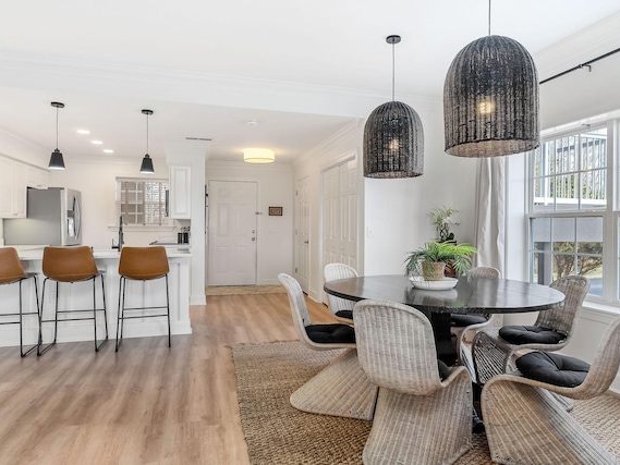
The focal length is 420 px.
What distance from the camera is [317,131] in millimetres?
5140

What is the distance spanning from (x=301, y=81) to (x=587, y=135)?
2523 millimetres

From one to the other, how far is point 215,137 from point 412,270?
384 centimetres

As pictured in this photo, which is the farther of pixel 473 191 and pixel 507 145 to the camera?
pixel 473 191

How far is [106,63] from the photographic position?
3746mm

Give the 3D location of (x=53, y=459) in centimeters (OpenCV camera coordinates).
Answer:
(-120, 107, 203)

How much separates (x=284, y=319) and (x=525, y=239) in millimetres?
2762

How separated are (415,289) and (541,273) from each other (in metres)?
1.89

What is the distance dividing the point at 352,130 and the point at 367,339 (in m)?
3.41

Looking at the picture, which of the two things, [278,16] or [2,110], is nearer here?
[278,16]

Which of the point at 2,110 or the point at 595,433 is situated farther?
the point at 2,110

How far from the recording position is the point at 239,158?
7.16 m

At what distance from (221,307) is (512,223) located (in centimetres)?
380

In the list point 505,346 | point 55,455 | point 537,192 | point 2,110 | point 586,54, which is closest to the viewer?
point 55,455

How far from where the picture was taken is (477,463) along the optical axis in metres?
1.95

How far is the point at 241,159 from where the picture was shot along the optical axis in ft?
23.9

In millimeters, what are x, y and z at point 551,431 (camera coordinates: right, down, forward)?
(1108, 913, 1909)

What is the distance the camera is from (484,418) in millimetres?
2005

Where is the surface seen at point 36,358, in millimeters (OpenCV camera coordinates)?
(-2247, 1040, 3548)

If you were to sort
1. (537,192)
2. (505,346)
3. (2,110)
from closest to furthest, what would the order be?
(505,346) < (537,192) < (2,110)

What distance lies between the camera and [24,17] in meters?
2.96

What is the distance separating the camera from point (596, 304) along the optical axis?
3.09 meters

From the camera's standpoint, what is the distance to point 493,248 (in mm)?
3846
